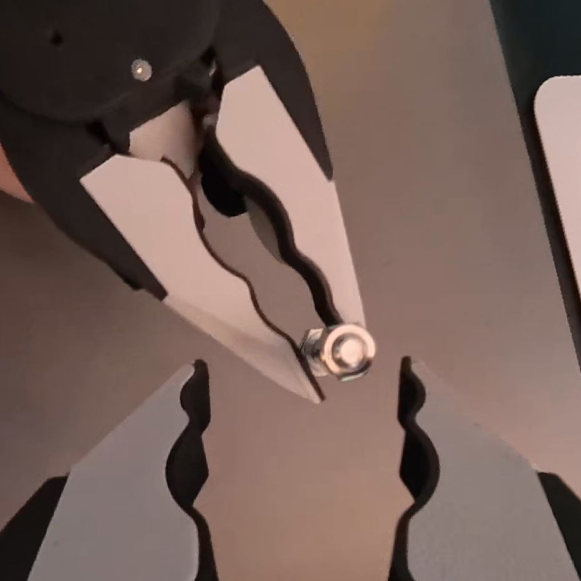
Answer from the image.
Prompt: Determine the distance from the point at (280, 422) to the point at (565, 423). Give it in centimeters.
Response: 20.4

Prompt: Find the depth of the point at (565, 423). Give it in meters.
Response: 0.332

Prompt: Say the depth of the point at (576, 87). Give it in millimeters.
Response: 416

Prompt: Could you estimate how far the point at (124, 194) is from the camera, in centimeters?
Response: 16.4

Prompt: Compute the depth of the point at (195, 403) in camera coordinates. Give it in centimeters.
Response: 11.8

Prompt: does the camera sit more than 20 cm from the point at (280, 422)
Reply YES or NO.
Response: YES

